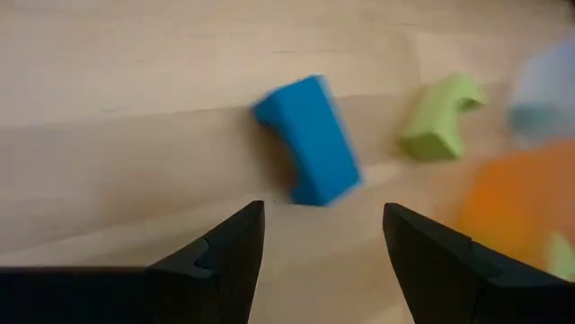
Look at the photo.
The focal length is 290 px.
(1) Can you tell how far the green arched block at pixel (439,129) is from the camera? In m, please. Roughly is fine.
Solution: 0.19 m
(2) I'd like to know the distance between the green arched block at pixel (439,129) and the blue block at pixel (308,139). In m, please. Roughly is fine.
Solution: 0.10 m
(3) Check which of the surface at (540,63) and the blue block at pixel (308,139) is farther from the camera.
Solution: the surface at (540,63)
(4) Who's farther from the camera here, the surface at (451,283) or the surface at (231,119)?
Solution: the surface at (231,119)
(5) Which is nearer to us in this shot, the surface at (429,212) or the surface at (312,93)?
Solution: the surface at (312,93)
(6) Ranking the surface at (440,199) and the surface at (128,220) by distance from the camera, which comes out farther?
Solution: the surface at (440,199)
